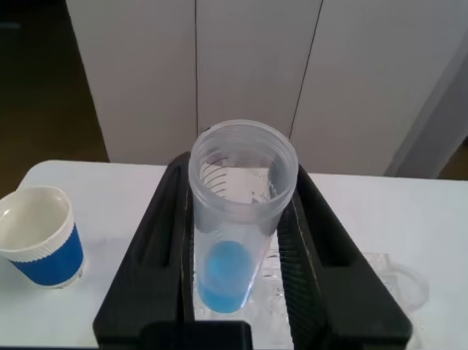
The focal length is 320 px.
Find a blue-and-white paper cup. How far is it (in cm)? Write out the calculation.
Position in the image: (29, 227)
Endpoints: (19, 189), (43, 285)
Size in pixels = √((43 - 19)² + (285 - 189)²) = 99 px
True size ≈ 10.1 cm
Depth = focal length · true size / size in pixels = 320 · 10.1 / 99 = 32.6 cm
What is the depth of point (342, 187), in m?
0.432
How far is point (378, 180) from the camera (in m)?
0.438
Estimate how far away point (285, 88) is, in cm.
120.2
